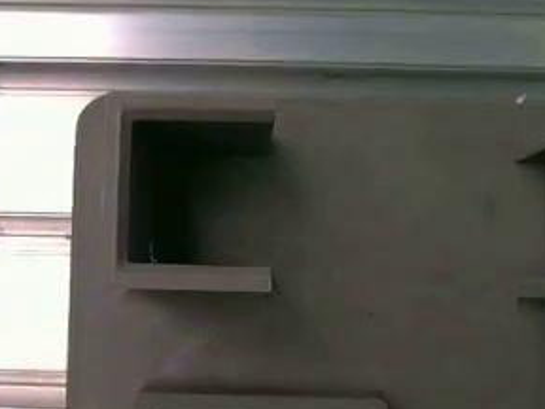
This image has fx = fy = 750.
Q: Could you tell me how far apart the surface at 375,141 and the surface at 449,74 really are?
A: approx. 2.9 centimetres
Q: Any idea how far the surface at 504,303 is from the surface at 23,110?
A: approx. 12.9 centimetres
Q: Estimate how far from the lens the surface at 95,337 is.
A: approx. 17.9 centimetres
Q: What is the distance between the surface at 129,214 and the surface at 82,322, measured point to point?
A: approx. 4.8 centimetres
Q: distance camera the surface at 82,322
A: approx. 17.9 centimetres
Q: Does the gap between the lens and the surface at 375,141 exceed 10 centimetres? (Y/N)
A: Y
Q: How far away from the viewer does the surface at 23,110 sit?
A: approx. 19.0 centimetres
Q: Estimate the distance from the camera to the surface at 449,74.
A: approx. 19.6 centimetres
